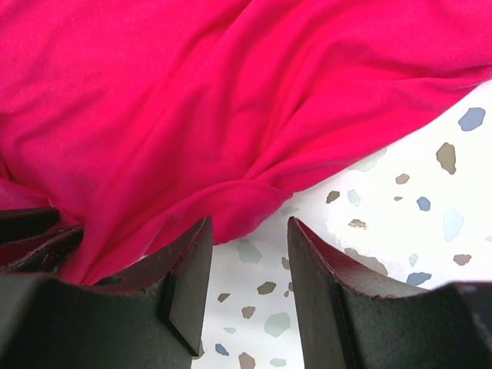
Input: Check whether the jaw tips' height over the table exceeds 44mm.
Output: Yes
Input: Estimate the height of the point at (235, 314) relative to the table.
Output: Around 0mm
